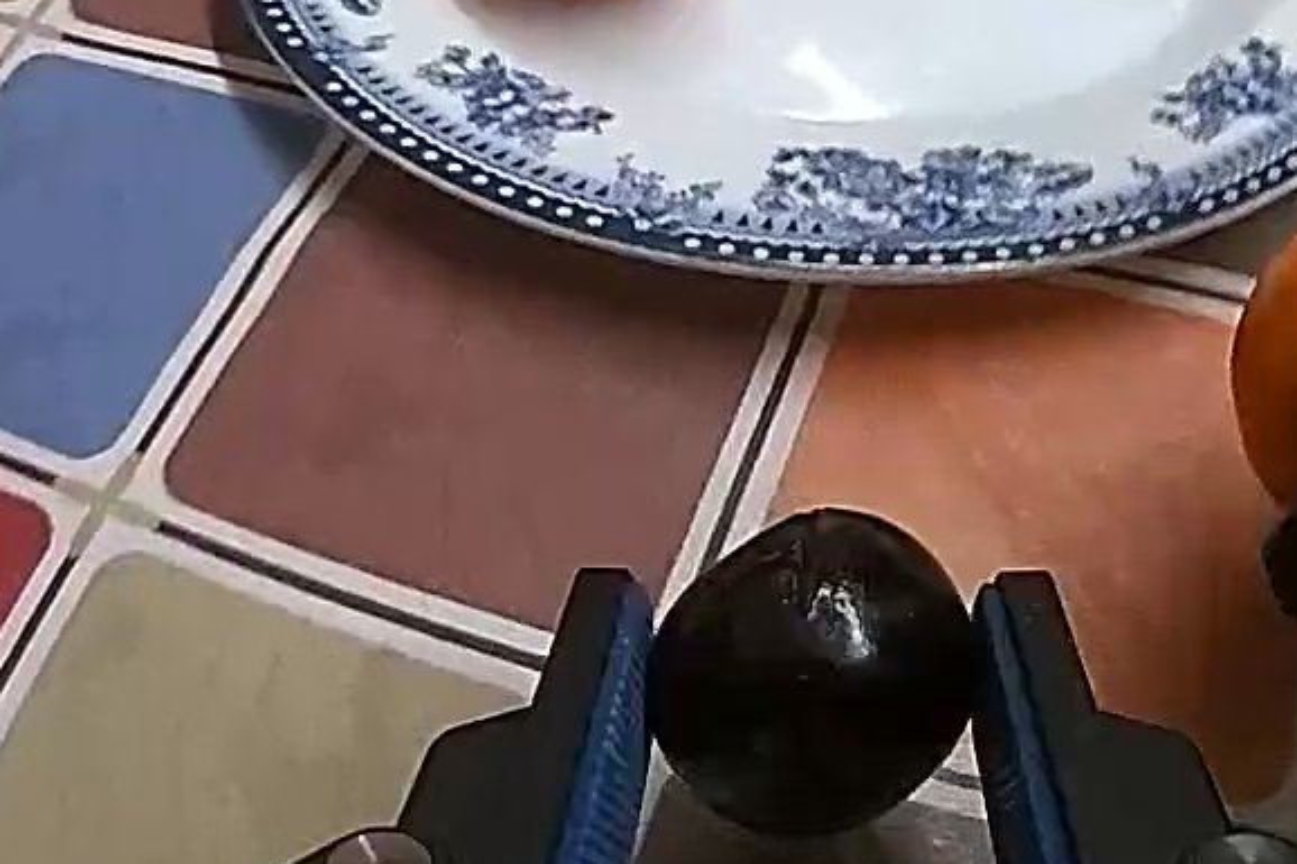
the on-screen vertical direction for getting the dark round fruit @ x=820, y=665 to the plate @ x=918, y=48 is up
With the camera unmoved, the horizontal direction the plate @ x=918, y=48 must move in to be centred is left.
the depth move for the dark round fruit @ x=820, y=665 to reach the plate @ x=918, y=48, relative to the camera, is farther
